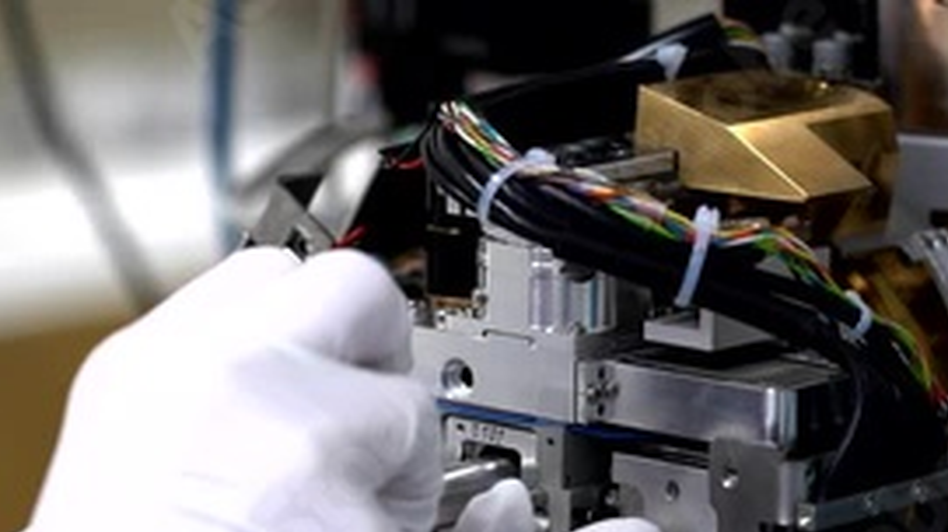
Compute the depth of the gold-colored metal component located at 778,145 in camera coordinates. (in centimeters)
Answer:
approx. 108.6 cm
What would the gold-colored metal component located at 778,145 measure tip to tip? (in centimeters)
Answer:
approx. 6.9 cm
